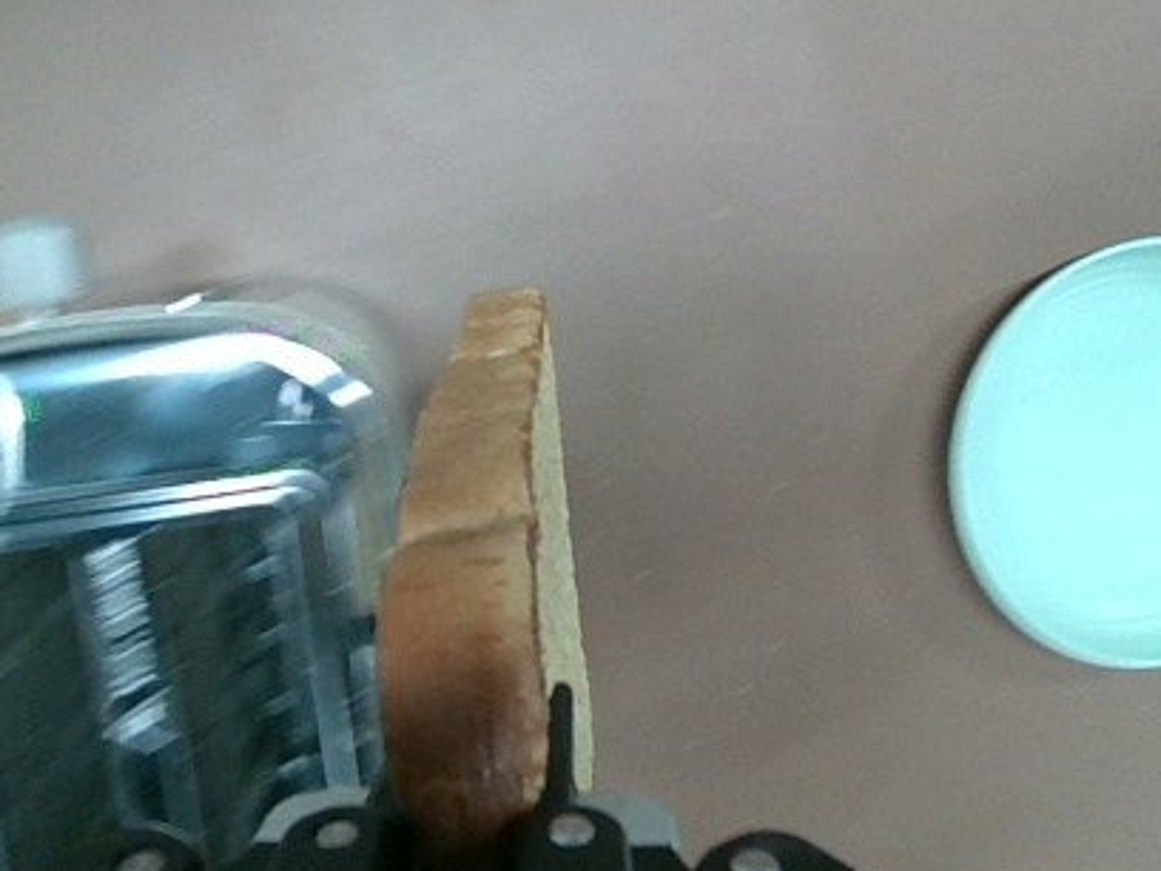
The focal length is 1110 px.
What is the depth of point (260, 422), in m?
0.29
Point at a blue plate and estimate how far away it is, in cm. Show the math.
Pixel: (1156, 436)
Opposite edges: (1155, 237), (1155, 664)
Apparent size = 664 - 237 = 427 px
Physical size ≈ 20.1 cm
Distance from the camera = focal length · physical size / apparent size = 1110 · 20.1 / 427 = 52.3 cm
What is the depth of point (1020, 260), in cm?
51.1
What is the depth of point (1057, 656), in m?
0.53
